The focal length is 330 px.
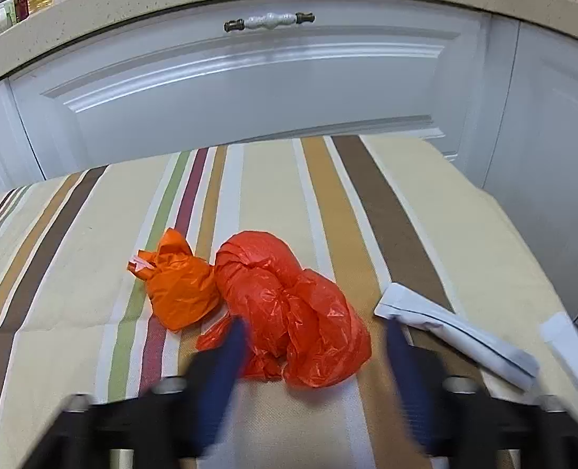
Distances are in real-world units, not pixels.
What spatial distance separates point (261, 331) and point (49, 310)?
16.8 cm

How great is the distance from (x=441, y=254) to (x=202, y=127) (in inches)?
14.94

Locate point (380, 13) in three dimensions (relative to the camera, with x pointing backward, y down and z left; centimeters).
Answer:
(-38.9, -33.0, -12.7)

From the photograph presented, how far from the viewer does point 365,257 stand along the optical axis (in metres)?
0.196

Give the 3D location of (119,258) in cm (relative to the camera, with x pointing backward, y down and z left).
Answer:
(-21.5, 1.7, 12.4)

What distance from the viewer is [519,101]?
442mm

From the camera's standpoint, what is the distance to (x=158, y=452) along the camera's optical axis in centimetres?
5.4

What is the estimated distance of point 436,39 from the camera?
1.429 feet

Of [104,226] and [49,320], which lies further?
[104,226]

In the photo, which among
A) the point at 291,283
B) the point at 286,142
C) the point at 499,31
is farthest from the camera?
the point at 499,31

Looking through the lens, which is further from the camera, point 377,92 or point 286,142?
point 377,92

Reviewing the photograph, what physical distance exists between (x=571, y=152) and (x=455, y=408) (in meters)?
0.529

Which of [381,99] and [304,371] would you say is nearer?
[304,371]

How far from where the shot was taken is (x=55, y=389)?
0.448 feet

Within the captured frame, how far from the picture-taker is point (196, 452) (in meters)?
0.064

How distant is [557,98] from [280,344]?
55.4cm

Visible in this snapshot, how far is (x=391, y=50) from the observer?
0.439m

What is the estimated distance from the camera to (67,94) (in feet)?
1.155

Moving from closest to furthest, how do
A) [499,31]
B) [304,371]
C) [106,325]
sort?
[304,371] → [106,325] → [499,31]

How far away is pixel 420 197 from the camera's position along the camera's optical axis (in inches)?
9.44

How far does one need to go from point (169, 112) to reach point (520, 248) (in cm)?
44.5

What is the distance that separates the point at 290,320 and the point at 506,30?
623mm

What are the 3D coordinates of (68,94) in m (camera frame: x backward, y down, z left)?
(-0.353, -0.197, 0.316)
